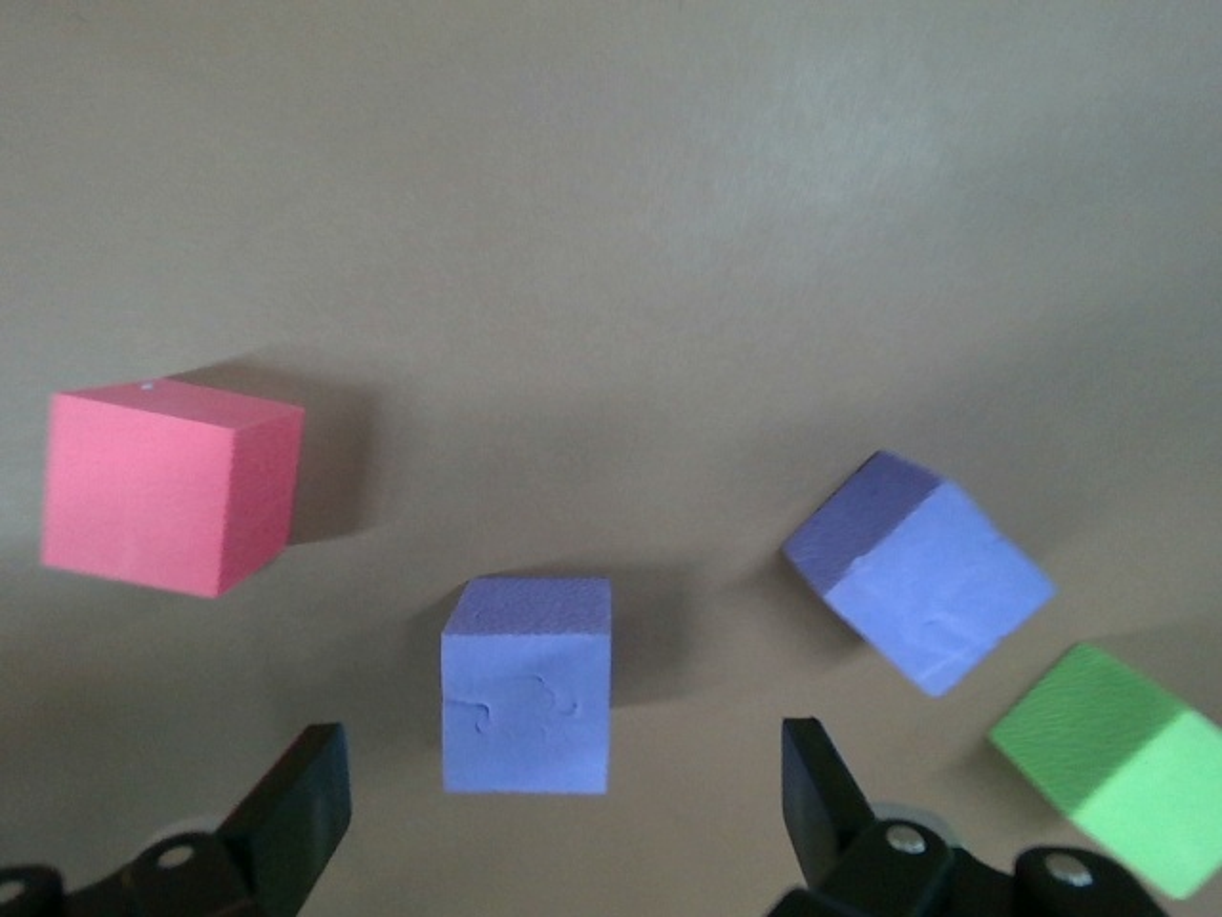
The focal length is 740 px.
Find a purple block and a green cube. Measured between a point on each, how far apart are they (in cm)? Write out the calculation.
Purple block: at (529, 681), depth: about 25.4 cm
Green cube: at (1127, 763), depth: about 26.7 cm
Offset across the image: about 21.9 cm
Depth offset = 26.7 - 25.4 = 1.3 cm
Straight-line distance = sqrt(offset across the image^2 + depth offset^2) = sqrt(21.9^2 + 1.3^2) = 21.9 cm
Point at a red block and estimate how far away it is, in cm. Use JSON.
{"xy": [172, 484], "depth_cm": 23.9}
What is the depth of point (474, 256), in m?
0.286
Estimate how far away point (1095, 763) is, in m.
0.277
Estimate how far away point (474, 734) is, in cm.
25.7
